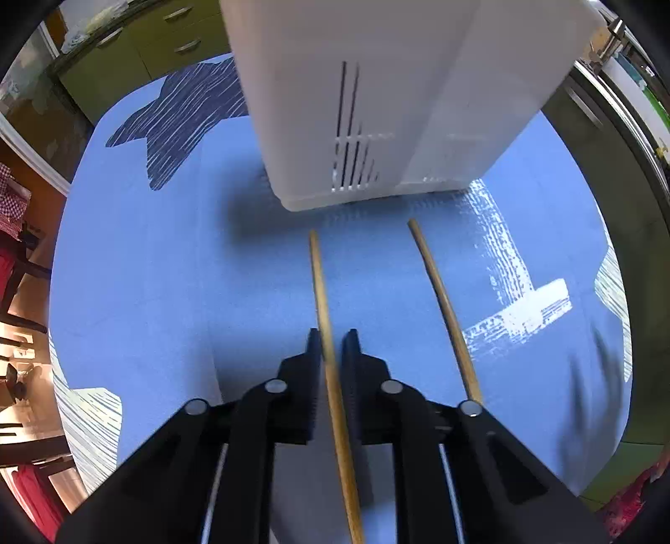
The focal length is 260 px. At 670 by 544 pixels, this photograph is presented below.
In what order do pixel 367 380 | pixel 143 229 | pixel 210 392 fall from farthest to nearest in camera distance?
pixel 143 229, pixel 210 392, pixel 367 380

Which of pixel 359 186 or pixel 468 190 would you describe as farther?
pixel 468 190

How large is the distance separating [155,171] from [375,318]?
7.70 inches

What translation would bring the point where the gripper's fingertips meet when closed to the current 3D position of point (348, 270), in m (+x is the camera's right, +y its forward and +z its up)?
(0.009, 0.011, 0.037)

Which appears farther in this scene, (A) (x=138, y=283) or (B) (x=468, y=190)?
(B) (x=468, y=190)

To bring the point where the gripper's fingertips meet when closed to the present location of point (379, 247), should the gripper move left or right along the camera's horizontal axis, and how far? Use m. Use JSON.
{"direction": "right", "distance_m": 0.027}

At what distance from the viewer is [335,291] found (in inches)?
5.41

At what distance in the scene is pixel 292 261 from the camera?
141 mm

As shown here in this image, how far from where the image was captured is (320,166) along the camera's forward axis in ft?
0.354

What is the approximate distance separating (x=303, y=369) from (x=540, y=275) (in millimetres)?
178

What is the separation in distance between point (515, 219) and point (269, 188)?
179 millimetres

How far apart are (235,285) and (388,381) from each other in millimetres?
96

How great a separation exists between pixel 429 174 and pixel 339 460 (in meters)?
0.165

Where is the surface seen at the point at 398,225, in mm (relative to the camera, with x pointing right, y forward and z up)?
(40, 150, 30)

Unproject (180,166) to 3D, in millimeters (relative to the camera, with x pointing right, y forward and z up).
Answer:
(-115, 158, 82)

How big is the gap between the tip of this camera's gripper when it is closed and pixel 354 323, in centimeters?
1.5

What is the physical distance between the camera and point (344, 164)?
110 mm

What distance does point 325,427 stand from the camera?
11.8 centimetres

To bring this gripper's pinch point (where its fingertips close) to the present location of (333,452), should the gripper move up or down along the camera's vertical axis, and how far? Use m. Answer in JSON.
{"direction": "down", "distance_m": 0.060}

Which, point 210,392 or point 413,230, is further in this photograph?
point 413,230

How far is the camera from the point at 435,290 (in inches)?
5.53

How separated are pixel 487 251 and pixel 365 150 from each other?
106 mm

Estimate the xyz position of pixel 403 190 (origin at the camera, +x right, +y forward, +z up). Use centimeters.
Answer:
(4.2, 14.5, 5.1)

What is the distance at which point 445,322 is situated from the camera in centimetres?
13.6

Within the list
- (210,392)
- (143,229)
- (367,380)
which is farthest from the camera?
(143,229)

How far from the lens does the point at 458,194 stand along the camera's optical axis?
0.159 m

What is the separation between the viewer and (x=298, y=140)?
8.8cm
